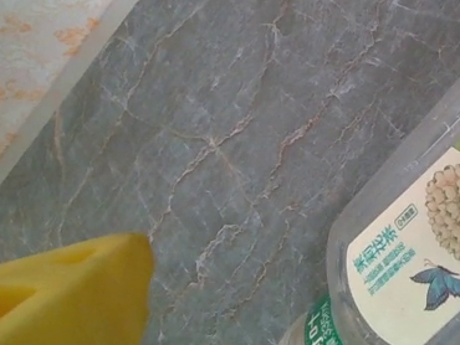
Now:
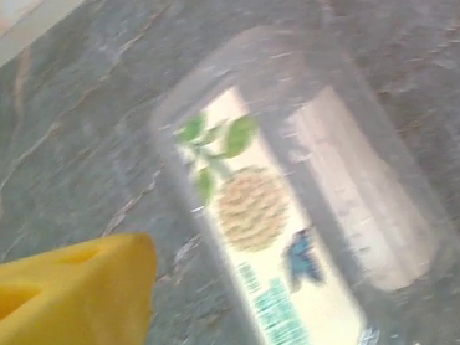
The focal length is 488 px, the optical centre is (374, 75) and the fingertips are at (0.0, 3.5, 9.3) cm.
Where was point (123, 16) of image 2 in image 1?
[123, 68]
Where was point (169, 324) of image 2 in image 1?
[201, 322]
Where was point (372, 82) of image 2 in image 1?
[319, 89]
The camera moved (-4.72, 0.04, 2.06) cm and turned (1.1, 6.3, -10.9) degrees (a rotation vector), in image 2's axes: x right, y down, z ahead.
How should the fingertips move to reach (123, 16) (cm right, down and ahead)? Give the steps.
In image 1: (123, 68)
Lens distortion: small
With the camera's turn undone = (123, 68) rotated by (-1.1, -6.3, 10.9) degrees = (57, 21)
Disparity in x = 57 − 123 = -66 px
Pixels from centre = 57 − 374 = -317 px
Depth = (focal length × move right − pixels from centre × move ahead) / disparity = (488 × (-4.72) − (-317) × 2.06) / (-66) = (-2303.36 − (-653.02)) / (-66) = -1650.34 / (-66) = 25.0 cm
Right of the camera = (x − centre x) × depth / focal length = (123 − 374) × 25.0 / 488 = -12.9 cm
Down from the camera = (y − centre y) × depth / focal length = (16 − 75) × 25.0 / 488 = -3.0 cm
From the fingertips = (right, down, depth) − fingertips = (-12.9, -3.0, 25.0) − (0.0, 3.5, 9.3) = (-12.9, -6.5, 15.7) cm
Would closing now pinch that exact spot? no
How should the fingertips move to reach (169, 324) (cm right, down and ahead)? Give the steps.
In image 1: (201, 322)
Lens distortion: small
With the camera's turn undone = (201, 322) rotated by (-1.1, -6.3, 10.9) degrees = (88, 302)
Disparity in x = 88 − 169 = -81 px
Pixels from centre = 88 − 374 = -286 px
Depth = (focal length × move right − pixels from centre × move ahead) / disparity = (488 × (-4.72) − (-286) × 2.06) / (-81) = (-2303.36 − (-589.16)) / (-81) = -1714.2 / (-81) = 21.2 cm
Right of the camera ≈ -9.0 cm
Down from the camera ≈ 11.0 cm
From the fingertips = (right, down, depth) − fingertips = (-9.0, 11.0, 21.2) − (0.0, 3.5, 9.3) = (-9.0, 7.5, 11.9) cm
Would closing now pinch that exact spot? no
